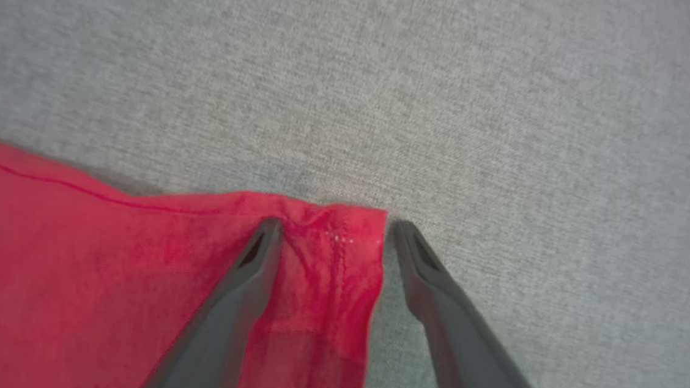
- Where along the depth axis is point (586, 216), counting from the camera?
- 11.4 centimeters
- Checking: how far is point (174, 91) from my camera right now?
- 8.3 centimeters
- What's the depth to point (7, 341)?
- 7.1 centimeters
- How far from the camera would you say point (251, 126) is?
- 8.7 centimeters
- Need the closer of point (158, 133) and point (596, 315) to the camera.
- Point (158, 133)
